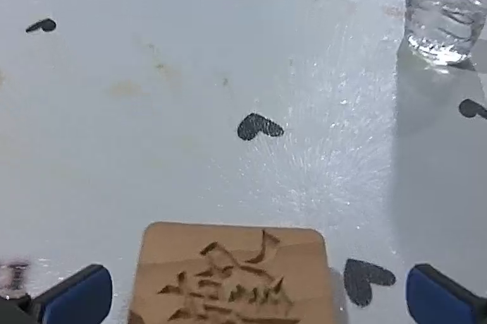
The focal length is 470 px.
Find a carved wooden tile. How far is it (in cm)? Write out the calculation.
Pixel: (234, 305)
Opposite edges: (130, 301), (338, 310)
Size in the image = sqrt((338 - 130)^2 + (310 - 301)^2) = 208 px
Actual size: about 7.7 cm
Distance = focal length * actual size / size in the image = 470 * 7.7 / 208 = 17.4 cm
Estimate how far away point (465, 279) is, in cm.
20.4
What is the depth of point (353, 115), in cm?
29.8
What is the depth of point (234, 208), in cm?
23.1
